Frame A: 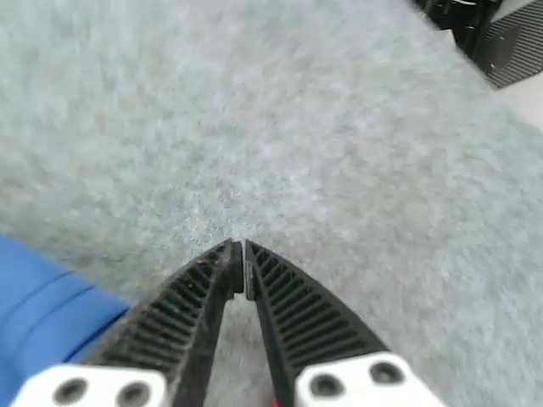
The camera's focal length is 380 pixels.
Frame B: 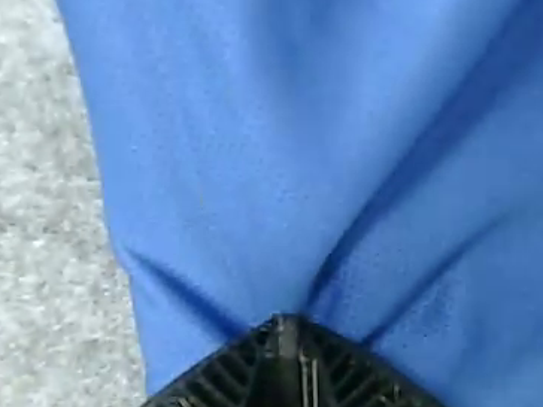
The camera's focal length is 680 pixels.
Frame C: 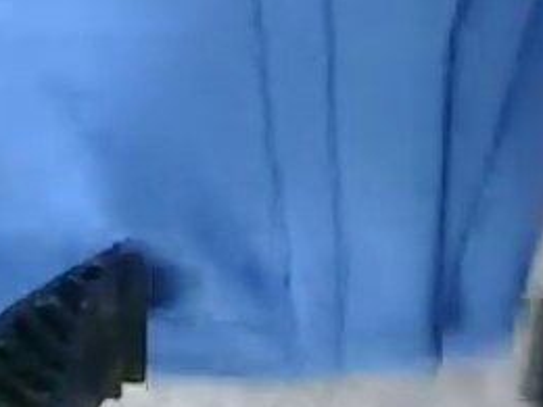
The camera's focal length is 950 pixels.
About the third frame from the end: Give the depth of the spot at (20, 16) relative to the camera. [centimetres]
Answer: 14.6
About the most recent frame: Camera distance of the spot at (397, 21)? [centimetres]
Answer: 11.7
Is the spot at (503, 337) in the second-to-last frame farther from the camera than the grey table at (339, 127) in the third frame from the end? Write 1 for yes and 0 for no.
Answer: 0
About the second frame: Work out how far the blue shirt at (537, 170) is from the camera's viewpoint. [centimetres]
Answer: 12.1
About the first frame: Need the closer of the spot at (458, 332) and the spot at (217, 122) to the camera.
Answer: spot at (217, 122)
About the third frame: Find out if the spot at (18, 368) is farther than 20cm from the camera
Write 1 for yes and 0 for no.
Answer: 0
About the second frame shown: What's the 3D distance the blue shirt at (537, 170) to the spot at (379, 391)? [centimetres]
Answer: 5.1
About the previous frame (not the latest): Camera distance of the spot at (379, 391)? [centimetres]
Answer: 10.1
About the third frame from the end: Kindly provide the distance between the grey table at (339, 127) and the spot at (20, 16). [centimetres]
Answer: 14.2
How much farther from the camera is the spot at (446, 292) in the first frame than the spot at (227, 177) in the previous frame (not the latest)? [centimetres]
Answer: 8.5
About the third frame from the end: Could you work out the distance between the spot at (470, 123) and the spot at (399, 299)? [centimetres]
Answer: 11.1
